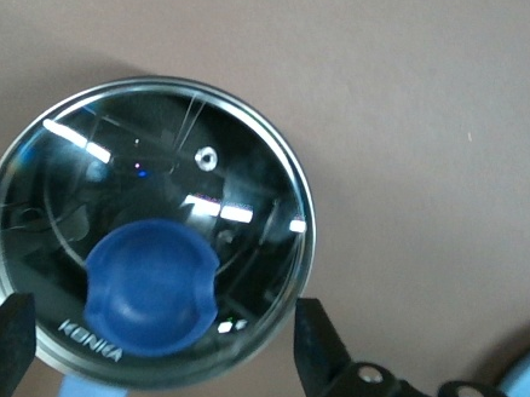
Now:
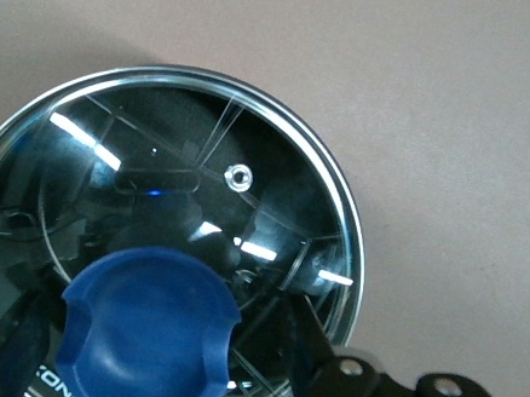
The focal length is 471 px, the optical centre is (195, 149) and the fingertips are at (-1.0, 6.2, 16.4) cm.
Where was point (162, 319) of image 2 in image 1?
[161, 274]
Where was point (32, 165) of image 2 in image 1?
[34, 168]
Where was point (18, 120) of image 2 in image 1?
[25, 137]
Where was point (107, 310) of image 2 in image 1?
[119, 272]
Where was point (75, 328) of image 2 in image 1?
[97, 288]
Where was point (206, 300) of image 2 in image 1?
[192, 255]
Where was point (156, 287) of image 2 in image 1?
[154, 250]
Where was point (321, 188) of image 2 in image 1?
[273, 159]
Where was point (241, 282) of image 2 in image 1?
[223, 242]
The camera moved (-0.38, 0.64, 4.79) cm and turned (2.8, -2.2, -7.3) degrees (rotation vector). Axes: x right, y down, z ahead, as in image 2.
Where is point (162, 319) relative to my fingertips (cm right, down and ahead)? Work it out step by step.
In image 1: (161, 274)
Lens distortion: small
Corrected for the turn = (161, 274) rotated by (-2.8, 2.2, 7.3) degrees = (161, 294)
Parallax in y = 294 - 319 = -25 px
Pixels from centre = 294 - 149 = 145 px
Depth = (focal length * move down - pixels from centre * move ahead) / parallax = (471 * 0.64 - 145 * 4.79) / (-25) = (301.44 - 694.55) / (-25) = -393.11 / (-25) = 15.7 cm
Right of the camera = (x - centre x) * depth / focal length = (162 - 195) * 15.7 / 471 = -1.1 cm
Down from the camera = (y - centre y) * depth / focal length = (319 - 149) * 15.7 / 471 = 5.7 cm
Offset = (right, down, depth) - fingertips = (-1.1, 5.7, 15.7) - (-1.0, 6.2, 16.4) = (-0.1, -0.5, -0.7) cm
Between the fingers? yes
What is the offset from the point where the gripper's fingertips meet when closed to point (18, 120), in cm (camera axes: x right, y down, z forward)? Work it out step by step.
In image 1: (25, 137)
Lens distortion: small
Corrected for the turn = (25, 137) rotated by (-2.8, 2.2, 7.3) degrees = (47, 140)
Parallax in x = 47 - 18 = 29 px
Pixels from centre = 47 - 195 = -148 px
Depth = (focal length * move right - pixels from centre * move ahead) / parallax = (471 * (-0.38) - (-148) * 4.79) / 29 = (-178.98 - (-708.92)) / 29 = 529.94 / 29 = 18.3 cm
Right of the camera = (x - centre x) * depth / focal length = (18 - 195) * 18.3 / 471 = -6.9 cm
Down from the camera = (y - centre y) * depth / focal length = (120 - 149) * 18.3 / 471 = -1.1 cm
Offset = (right, down, depth) - fingertips = (-6.9, -1.1, 18.3) - (-1.0, 6.2, 16.4) = (-5.9, -7.3, 1.9) cm
Between the fingers? no
